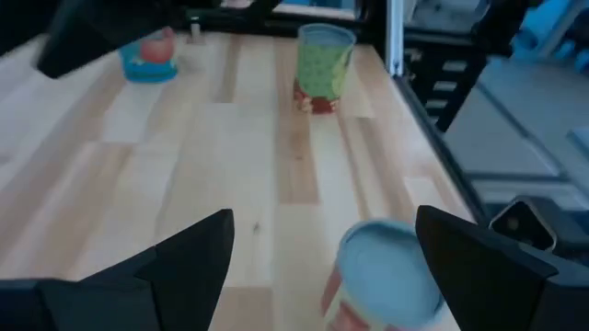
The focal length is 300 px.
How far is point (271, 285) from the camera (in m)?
0.21
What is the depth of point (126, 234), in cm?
22.5
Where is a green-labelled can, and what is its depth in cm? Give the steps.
Pixel: (324, 68)
Opposite edges: (321, 114), (327, 24)
Apparent span = sqrt((327 - 321)**2 + (114 - 24)**2) = 90 px
Physical span ~ 10.5 cm
Depth = focal length * physical span / apparent span = 300 * 10.5 / 90 = 35.0 cm
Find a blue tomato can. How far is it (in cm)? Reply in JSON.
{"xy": [148, 59], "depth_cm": 35.3}
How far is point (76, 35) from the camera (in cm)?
15.1
